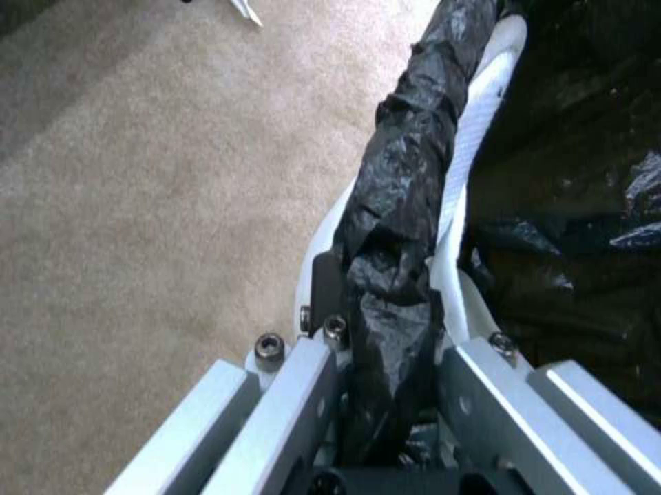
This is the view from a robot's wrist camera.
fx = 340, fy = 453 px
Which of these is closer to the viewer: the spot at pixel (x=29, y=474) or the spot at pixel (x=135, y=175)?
the spot at pixel (x=29, y=474)

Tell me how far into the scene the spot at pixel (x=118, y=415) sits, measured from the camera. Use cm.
39cm

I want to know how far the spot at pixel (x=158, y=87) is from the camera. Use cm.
57cm

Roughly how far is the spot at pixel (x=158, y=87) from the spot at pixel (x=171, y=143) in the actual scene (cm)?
9cm

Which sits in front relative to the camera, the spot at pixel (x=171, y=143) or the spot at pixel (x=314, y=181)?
the spot at pixel (x=171, y=143)

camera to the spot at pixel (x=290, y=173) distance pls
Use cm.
61cm

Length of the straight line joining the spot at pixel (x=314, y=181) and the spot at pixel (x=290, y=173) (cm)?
5cm

